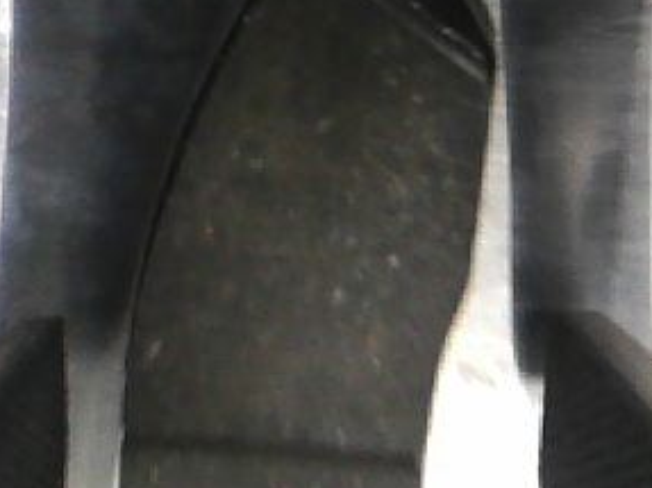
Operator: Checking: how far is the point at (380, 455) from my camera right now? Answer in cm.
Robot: It's about 12.4 centimetres away.
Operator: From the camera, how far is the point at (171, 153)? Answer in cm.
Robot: I'd say 13.3 centimetres.
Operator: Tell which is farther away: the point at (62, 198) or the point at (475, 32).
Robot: The farther one is the point at (62, 198).
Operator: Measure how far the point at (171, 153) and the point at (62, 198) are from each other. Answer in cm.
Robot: About 1.5 centimetres, straight-line.
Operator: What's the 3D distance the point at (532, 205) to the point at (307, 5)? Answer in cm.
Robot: Looks like 4.0 centimetres.
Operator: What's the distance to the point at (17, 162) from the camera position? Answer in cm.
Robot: About 13.4 centimetres.
